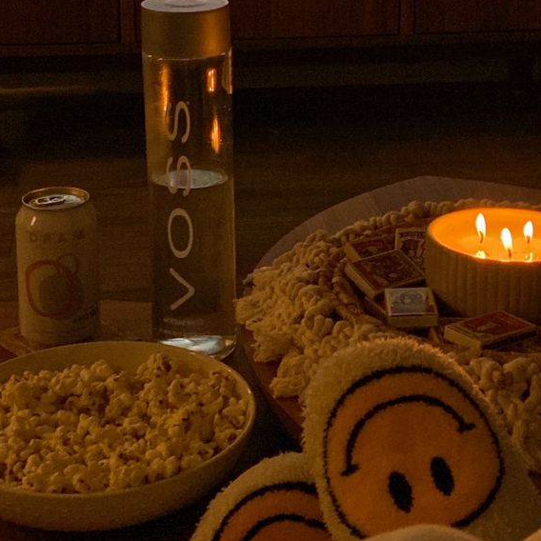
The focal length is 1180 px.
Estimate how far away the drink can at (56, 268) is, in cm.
98.3
